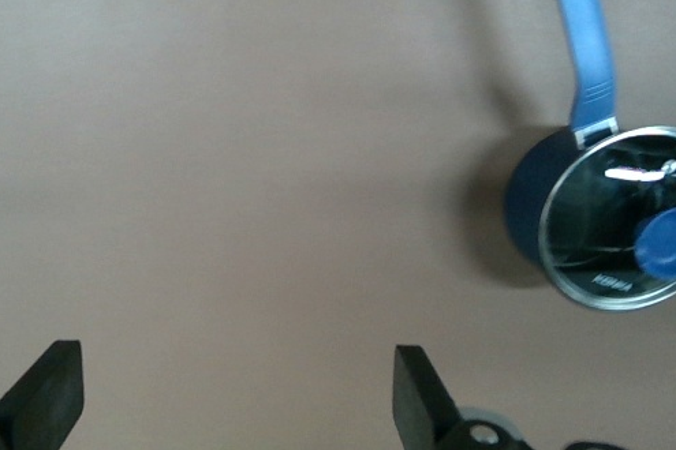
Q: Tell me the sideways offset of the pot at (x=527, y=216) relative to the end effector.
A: It's 24.9cm right.
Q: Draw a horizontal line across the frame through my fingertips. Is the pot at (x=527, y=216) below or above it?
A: The pot at (x=527, y=216) appears above the fingertips in the frame.
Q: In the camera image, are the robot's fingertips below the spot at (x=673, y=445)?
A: No.
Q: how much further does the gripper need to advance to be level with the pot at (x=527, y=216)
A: Looks like 33.0cm.
